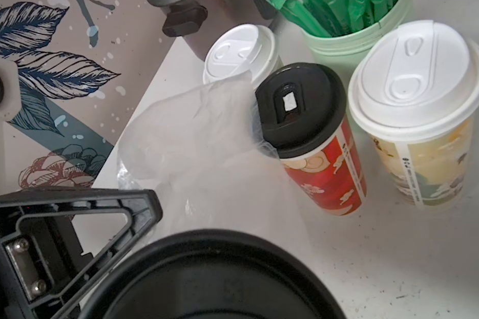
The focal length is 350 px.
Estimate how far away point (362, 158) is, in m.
0.435
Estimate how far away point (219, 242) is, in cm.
9.9
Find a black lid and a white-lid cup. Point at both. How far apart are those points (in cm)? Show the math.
Black lid: pixel (303, 93), depth ≈ 29.3 cm
White-lid cup: pixel (241, 55), depth ≈ 36.0 cm
Gap in the image plane ≈ 7.1 cm
Depth gap = 36.0 - 29.3 = 6.7 cm
Distance = √(gap in the image plane² + depth gap²) = √(7.1² + 6.7²) = 9.8 cm
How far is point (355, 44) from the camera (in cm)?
33.1
